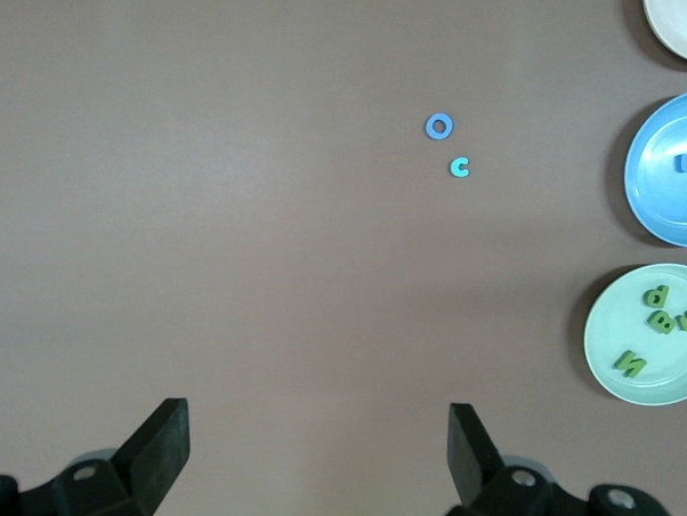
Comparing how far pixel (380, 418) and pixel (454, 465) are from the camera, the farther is pixel (380, 418).
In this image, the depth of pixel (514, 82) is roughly 0.566 meters.
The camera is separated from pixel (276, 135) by 0.588 meters.
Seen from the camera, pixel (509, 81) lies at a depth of 0.566 meters.
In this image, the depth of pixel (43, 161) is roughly 0.605 meters.
